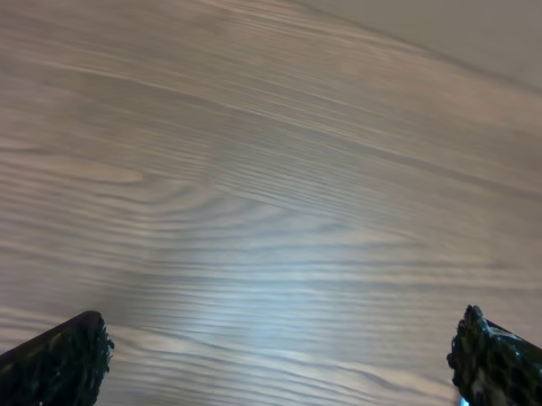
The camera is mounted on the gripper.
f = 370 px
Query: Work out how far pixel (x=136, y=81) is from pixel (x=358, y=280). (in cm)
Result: 27.4 cm
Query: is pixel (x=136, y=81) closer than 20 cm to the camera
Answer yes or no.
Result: No
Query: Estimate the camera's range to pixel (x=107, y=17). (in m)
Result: Looks like 0.363 m.
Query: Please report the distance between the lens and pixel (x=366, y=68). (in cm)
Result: It's 41.8 cm away.
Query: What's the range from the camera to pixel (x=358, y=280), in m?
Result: Roughly 0.328 m from the viewpoint.
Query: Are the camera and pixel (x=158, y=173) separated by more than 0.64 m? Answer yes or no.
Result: No
